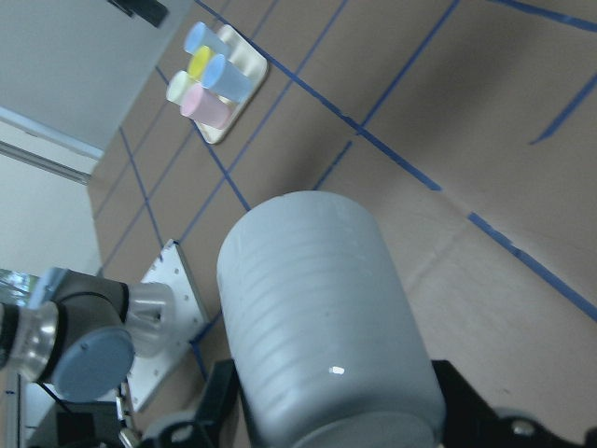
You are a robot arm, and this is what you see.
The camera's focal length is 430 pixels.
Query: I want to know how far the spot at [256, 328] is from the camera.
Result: 0.128 m
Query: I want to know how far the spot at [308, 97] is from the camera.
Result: 0.783 m
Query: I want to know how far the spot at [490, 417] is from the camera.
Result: 0.112 m
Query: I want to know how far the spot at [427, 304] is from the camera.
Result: 0.503 m
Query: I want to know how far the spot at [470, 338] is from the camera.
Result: 0.457 m
